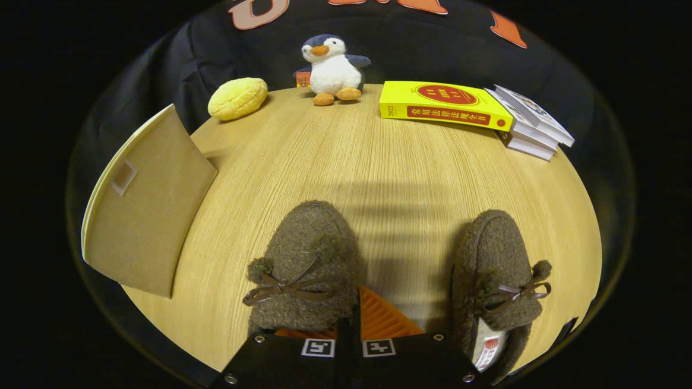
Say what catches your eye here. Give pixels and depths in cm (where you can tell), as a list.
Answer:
- yellow book (444,104): 28.7 cm
- storage box (143,208)
- yellow bun (238,98): 37.8 cm
- wooden table (390,184): 24.4 cm
- plush penguin (331,69): 34.6 cm

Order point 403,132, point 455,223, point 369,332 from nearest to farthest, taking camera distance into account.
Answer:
point 369,332
point 455,223
point 403,132

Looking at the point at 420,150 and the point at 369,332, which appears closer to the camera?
the point at 369,332

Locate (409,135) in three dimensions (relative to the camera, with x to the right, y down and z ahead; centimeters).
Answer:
(10.7, -11.8, 30.7)

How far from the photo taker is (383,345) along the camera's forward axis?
0.06 meters

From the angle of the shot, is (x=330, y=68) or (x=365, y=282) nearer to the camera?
(x=365, y=282)

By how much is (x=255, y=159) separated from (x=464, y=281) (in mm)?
356

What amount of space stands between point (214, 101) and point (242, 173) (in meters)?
0.30

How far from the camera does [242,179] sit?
28.7 cm

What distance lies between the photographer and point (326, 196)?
0.803 feet

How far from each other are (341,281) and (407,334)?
55 mm

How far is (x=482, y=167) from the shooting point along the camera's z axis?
24.8cm

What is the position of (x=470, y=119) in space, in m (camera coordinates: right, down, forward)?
(0.227, -0.167, 0.284)

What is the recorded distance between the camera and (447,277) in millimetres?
161

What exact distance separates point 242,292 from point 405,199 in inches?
9.08

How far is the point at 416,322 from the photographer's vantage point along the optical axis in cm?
13.7

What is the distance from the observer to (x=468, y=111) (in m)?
0.27

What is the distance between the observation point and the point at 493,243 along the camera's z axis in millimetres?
120
